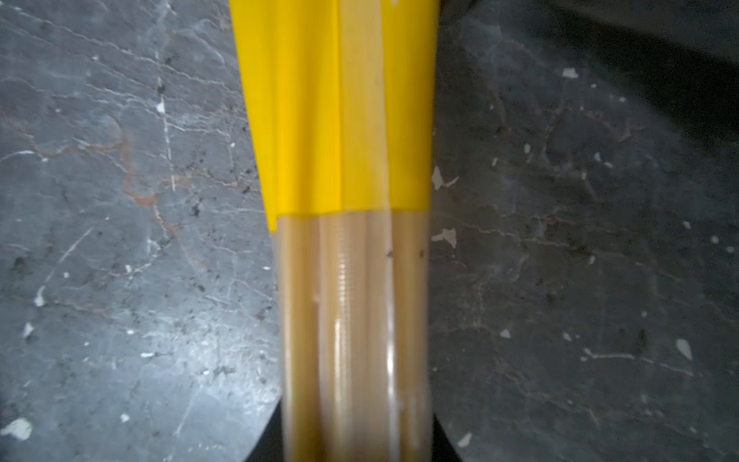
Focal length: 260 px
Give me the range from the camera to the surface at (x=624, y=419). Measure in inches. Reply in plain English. It's roughly 4.3 inches from the lens.
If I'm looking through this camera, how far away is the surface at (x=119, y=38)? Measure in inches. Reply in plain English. 4.6 inches, roughly.
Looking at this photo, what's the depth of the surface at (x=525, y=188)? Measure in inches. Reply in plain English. It's about 4.5 inches away.
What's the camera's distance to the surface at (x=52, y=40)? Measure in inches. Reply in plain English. The surface at (x=52, y=40) sits about 4.6 inches away.
